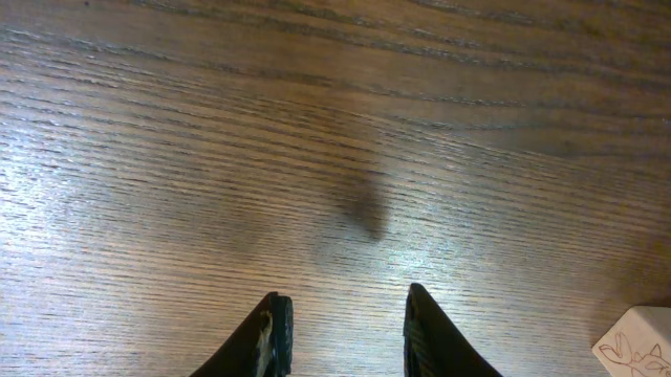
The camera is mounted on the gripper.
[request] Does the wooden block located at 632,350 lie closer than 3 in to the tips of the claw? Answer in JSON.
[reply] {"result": false}
